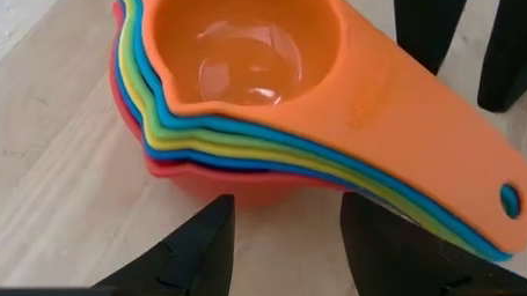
Operator: Does the orange cup @ (253, 36) lie left or right of the jaws?
Robot: Left.
Operator: Up-down offset from the TCP line to the orange cup @ (253, 36), per the wrist camera?
Robot: 2 inches up.
Operator: What depth would a depth sensor at the camera report for the orange cup @ (253, 36)?
Robot: 5 inches.
